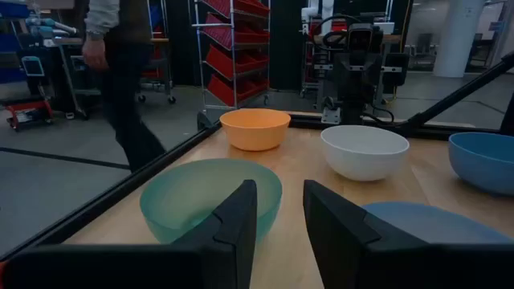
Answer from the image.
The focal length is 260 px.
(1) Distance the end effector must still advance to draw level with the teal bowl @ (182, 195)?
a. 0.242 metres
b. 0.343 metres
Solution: a
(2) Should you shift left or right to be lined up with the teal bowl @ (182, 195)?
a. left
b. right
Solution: a
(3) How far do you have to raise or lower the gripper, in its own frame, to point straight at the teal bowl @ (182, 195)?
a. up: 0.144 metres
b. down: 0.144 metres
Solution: b
